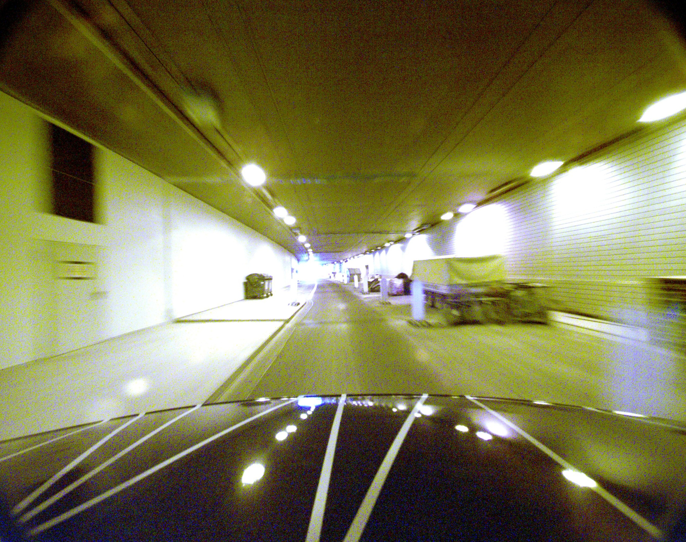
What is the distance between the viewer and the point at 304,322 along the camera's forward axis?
325 inches

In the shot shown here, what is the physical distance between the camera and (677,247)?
4692mm

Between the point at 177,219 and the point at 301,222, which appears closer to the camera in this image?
the point at 177,219

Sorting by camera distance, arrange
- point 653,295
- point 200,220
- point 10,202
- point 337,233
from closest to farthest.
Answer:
1. point 10,202
2. point 653,295
3. point 200,220
4. point 337,233

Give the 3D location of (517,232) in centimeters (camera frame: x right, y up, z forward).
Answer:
(633, 151, 880)

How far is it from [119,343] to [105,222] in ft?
8.98

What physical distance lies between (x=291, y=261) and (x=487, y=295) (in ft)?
90.1

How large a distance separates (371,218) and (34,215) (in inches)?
439

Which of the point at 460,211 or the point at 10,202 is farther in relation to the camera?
the point at 460,211

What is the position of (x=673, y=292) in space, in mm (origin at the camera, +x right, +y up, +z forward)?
(5709, -326, 4181)

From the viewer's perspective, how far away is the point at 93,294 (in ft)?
16.4

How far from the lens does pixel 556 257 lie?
729 centimetres

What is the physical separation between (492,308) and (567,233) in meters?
3.26

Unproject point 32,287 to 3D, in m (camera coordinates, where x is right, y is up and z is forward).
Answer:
(-5.21, -0.23, 4.03)

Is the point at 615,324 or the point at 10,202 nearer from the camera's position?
the point at 10,202

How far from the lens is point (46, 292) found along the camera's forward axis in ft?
13.7

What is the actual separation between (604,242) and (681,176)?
1735mm

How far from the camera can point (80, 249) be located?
15.7 ft

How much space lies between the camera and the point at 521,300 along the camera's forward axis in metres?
6.41

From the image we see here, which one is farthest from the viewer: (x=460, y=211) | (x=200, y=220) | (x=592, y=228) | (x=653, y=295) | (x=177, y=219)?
(x=460, y=211)

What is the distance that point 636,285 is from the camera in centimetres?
533

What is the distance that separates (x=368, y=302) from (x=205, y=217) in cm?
843

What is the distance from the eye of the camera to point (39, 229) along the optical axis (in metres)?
4.12
